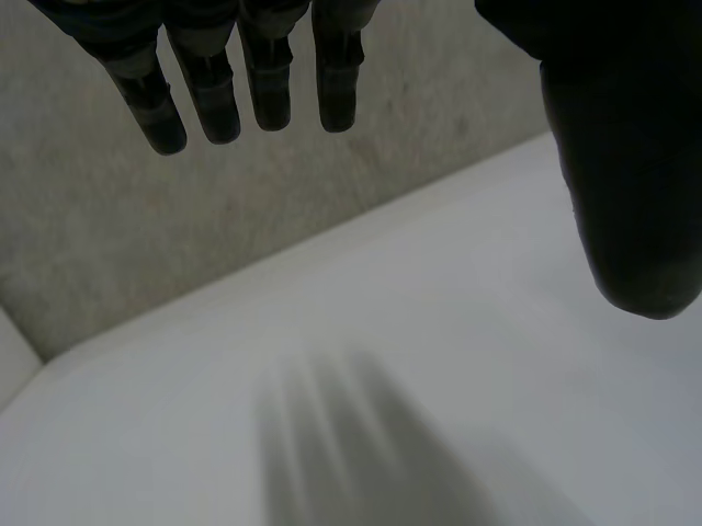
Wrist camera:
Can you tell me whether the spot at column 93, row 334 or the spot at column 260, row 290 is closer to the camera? Of the spot at column 260, row 290 and the spot at column 93, row 334, the one nearer the lens is the spot at column 260, row 290.
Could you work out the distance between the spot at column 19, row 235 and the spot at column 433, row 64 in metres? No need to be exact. The Euclidean distance from the spot at column 19, row 235 to the spot at column 433, row 64 measures 0.69 m.
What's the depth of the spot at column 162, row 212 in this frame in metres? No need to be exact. The estimated depth of the spot at column 162, row 212 from the camera is 0.66 m.
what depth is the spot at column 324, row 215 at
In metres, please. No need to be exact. The spot at column 324, row 215 sits 0.73 m from the camera.
